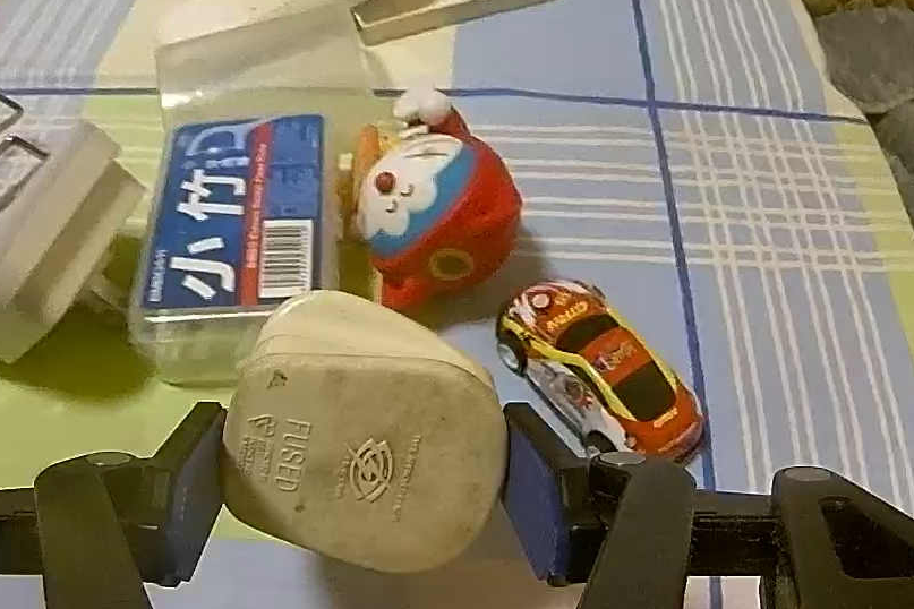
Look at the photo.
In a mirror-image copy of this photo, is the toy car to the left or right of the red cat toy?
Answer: Left
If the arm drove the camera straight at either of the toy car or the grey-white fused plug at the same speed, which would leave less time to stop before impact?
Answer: The grey-white fused plug
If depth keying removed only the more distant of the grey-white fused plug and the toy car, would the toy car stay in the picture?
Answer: No
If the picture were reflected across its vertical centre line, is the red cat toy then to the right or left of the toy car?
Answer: Right
